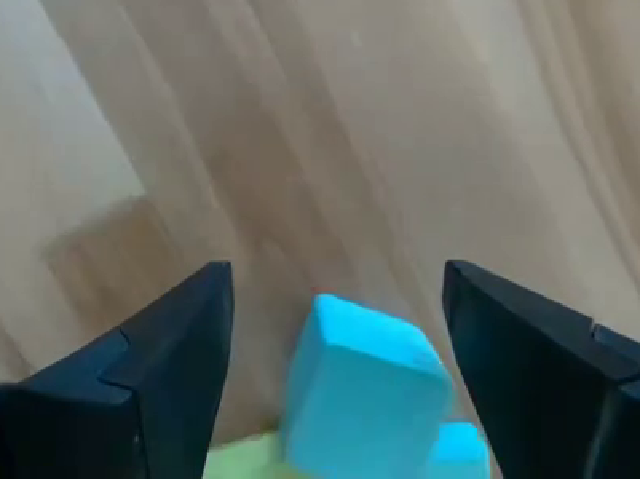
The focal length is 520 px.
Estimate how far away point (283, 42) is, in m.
0.125
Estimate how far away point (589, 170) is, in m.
0.130
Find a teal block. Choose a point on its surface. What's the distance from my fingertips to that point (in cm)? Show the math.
Where the fingertips would meet: at (345, 281), depth: about 10.9 cm
Teal block: at (369, 390), depth: about 10.3 cm
Ahead = object depth - fingertip depth = 10.3 - 10.9 = -0.6 cm
Right of the fingertips: about 0.4 cm
Down from the fingertips: about 2.1 cm
Distance = sqrt(ahead^2 + right^2 + down^2) = sqrt((-0.6)^2 + 0.4^2 + 2.1^2) = 2.2 cm
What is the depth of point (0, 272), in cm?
12.9
